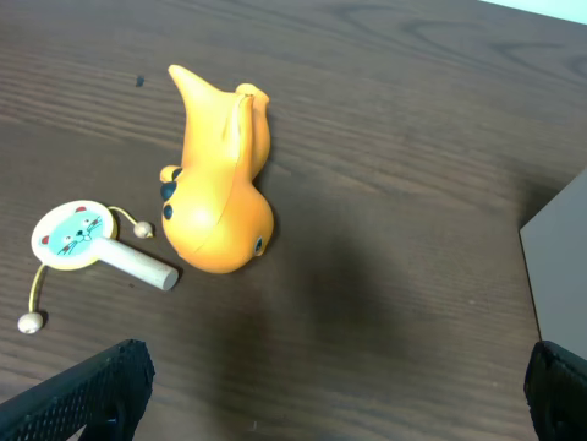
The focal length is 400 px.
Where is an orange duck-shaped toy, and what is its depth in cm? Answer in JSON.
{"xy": [217, 214], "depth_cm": 22.5}
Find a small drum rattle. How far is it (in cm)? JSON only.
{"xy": [73, 237], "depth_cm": 26.1}
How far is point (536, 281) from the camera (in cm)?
29.3
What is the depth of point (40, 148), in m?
0.302
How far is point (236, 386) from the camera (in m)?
0.236
